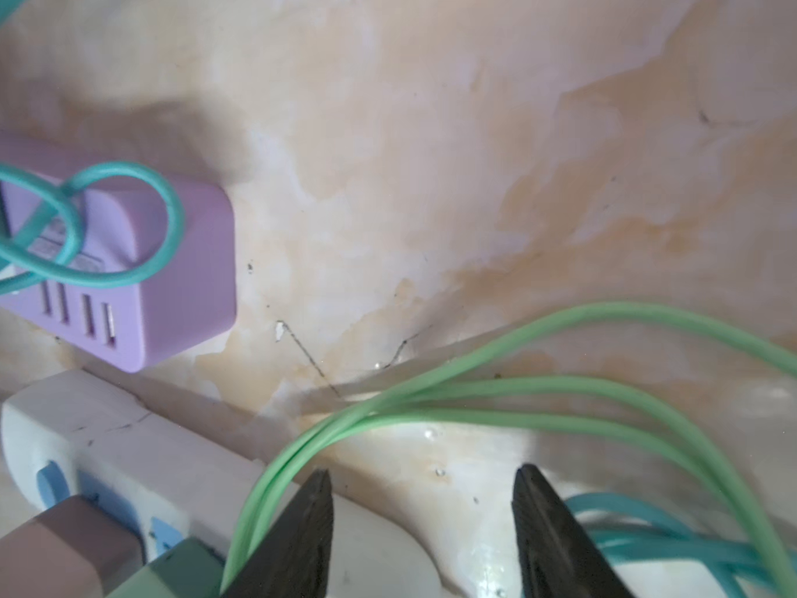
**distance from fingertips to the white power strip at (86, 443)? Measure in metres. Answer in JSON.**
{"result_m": 0.132}

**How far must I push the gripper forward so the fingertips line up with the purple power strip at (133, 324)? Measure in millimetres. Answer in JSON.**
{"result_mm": 26}

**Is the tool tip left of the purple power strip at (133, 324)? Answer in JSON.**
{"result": false}

